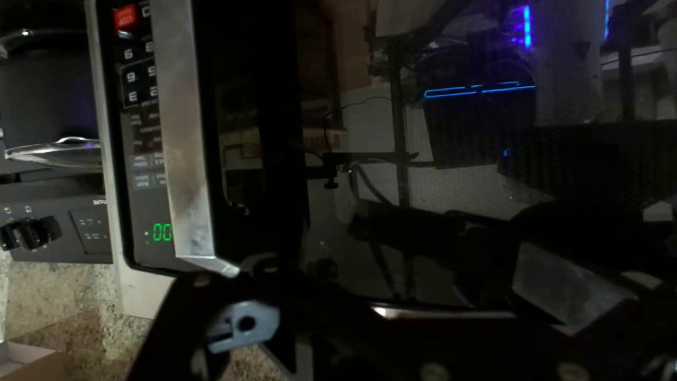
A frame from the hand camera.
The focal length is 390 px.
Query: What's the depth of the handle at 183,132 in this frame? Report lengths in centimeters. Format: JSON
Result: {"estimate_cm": 16.9}
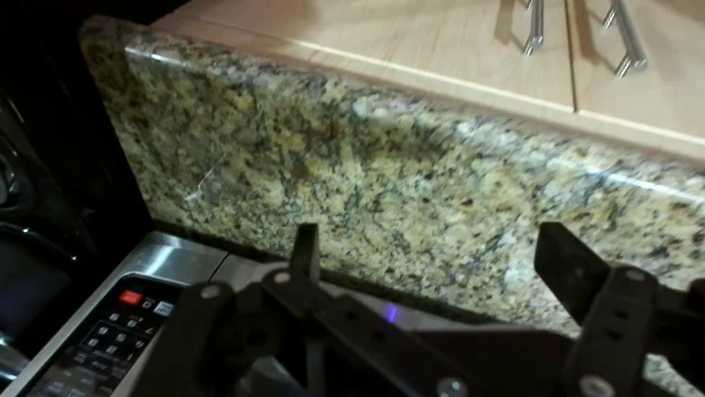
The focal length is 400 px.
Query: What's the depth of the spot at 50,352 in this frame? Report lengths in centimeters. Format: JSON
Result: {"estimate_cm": 37.0}
